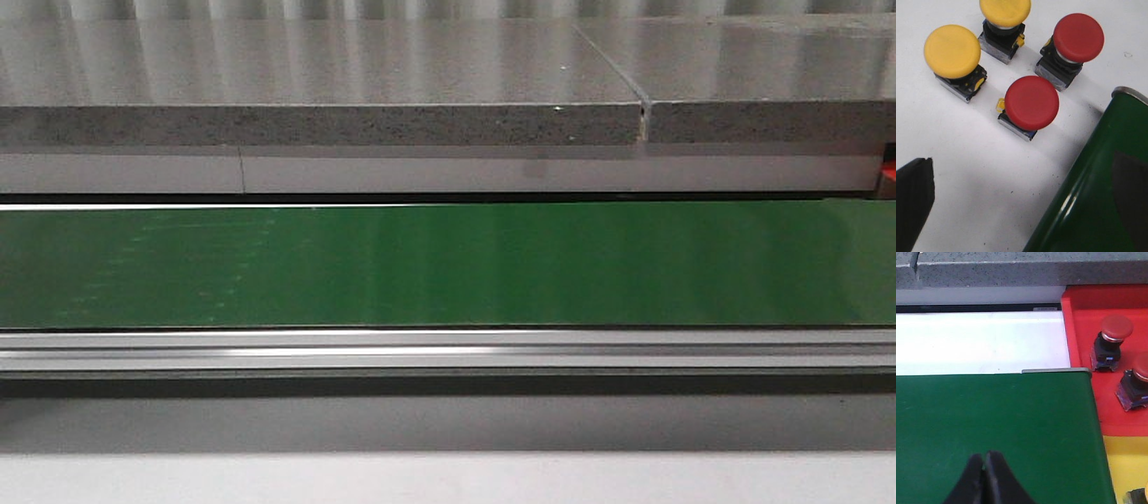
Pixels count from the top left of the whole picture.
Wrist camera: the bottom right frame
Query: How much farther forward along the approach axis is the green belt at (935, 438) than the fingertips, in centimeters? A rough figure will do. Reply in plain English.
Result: The green belt at (935, 438) lies ahead of the gripper tips, along the gripper axis, by 19 cm.
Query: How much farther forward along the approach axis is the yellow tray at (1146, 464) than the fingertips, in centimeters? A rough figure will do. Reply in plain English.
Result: The yellow tray at (1146, 464) lies ahead of the gripper tips, along the gripper axis, by 22 cm.
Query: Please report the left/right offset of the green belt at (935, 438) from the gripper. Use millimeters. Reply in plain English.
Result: Measured sideways from the fingers, the position of the green belt at (935, 438) is 53 mm left.
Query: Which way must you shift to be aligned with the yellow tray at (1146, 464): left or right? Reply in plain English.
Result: With the gripper as reference, the yellow tray at (1146, 464) sits to the right.
